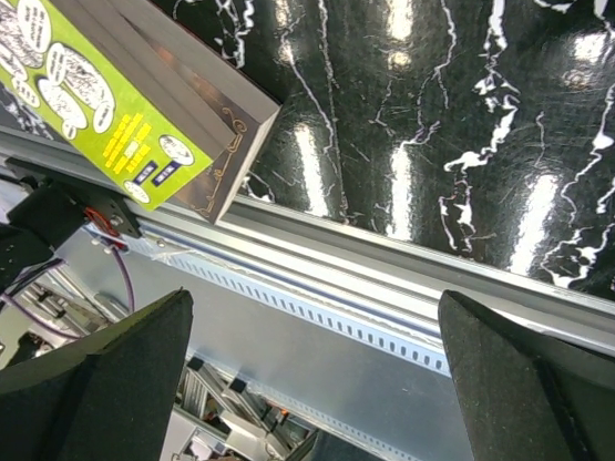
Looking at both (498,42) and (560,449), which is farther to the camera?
(498,42)

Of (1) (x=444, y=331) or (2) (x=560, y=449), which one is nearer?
(2) (x=560, y=449)

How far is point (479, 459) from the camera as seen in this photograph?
0.364 ft

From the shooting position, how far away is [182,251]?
47.8cm

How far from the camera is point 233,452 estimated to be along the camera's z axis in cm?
102.3

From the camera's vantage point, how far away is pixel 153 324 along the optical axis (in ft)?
0.385

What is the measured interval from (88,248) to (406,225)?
22.33 inches

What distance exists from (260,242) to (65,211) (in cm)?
25.4

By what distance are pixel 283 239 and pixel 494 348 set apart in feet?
0.906

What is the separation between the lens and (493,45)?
17.3 centimetres

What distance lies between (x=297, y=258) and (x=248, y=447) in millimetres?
803

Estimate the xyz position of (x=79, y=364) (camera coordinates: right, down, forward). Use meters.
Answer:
(-0.045, 0.027, 0.086)

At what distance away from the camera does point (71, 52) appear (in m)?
0.233

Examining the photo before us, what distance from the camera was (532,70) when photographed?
0.172 metres

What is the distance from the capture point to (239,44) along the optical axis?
237 mm

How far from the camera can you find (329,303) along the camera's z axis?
39.7cm

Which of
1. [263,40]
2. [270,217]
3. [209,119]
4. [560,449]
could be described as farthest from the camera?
[270,217]

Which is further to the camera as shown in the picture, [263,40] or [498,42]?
[263,40]

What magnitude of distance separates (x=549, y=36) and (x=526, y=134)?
0.044 meters

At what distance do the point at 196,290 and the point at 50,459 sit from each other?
503mm

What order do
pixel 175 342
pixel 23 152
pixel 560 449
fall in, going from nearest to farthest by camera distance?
pixel 560 449, pixel 175 342, pixel 23 152

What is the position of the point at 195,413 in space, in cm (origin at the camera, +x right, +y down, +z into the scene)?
(-64.2, 105.2, 246.4)

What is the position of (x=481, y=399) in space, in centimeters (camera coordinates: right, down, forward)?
(4.5, 4.3, 10.8)
